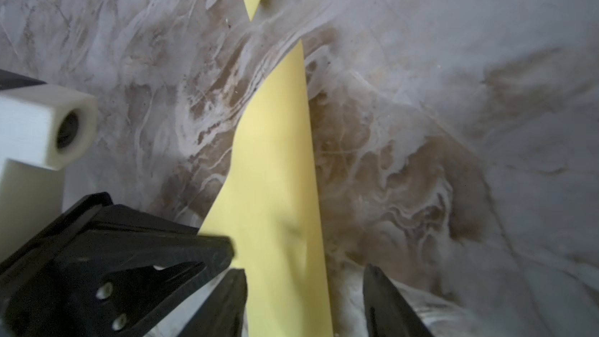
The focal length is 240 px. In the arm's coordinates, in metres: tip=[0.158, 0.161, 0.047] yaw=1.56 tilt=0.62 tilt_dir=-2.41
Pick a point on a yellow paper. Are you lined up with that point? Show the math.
Yellow paper: pixel (266, 211)
Spot straight below the gripper: (338, 242)
Error right in the picture ≈ -0.035 m
Error up in the picture ≈ 0.015 m
Picture right, in the arm's axes = (cos(yaw), sin(yaw)) = (cos(1.56), sin(1.56)) = (0.011, 1.000)
Picture up, in the arm's axes = (-sin(yaw), cos(yaw)) = (-1.000, 0.011)
Move = error right * picture right + error up * picture up = -0.035 * (0.011, 1.000) + 0.015 * (-1.000, 0.011) = (-0.015, -0.035) m
Target = tip + move = (0.158, 0.161) + (-0.015, -0.035) = (0.143, 0.126) m
Length of the move = sqrt((-0.015)^2 + (-0.035)^2) = 0.038 m
Lined up (within 0.02 m)? 0.038 >= 0.02, so no
